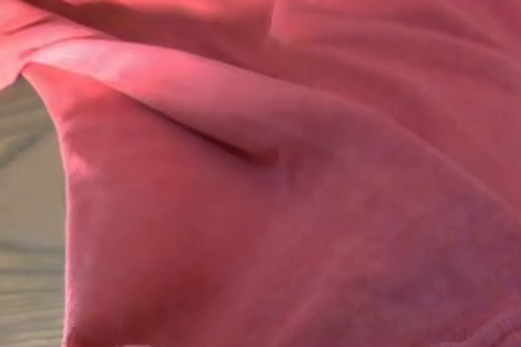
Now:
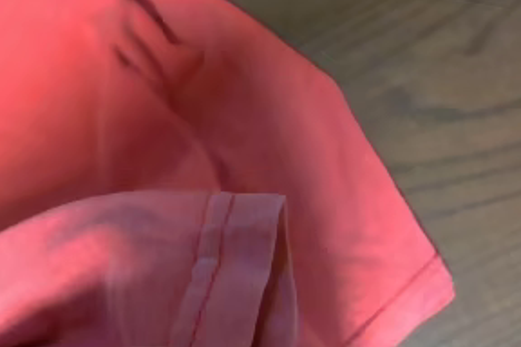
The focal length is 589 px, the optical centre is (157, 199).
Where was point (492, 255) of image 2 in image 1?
out of view
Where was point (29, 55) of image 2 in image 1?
out of view
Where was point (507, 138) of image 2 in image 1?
out of view
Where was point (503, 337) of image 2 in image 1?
out of view
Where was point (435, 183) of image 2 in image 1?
out of view
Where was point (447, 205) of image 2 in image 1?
out of view
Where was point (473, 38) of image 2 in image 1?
out of view
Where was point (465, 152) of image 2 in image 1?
out of view
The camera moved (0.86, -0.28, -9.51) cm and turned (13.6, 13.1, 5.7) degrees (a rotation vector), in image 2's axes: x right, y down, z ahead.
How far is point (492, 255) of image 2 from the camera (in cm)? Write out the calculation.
In image 1: out of view, so can't triangulate
Depth by eye ≈ 34.0 cm
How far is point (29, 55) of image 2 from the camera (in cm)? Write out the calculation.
In image 1: out of view, so can't triangulate
Depth by eye ≈ 40.3 cm
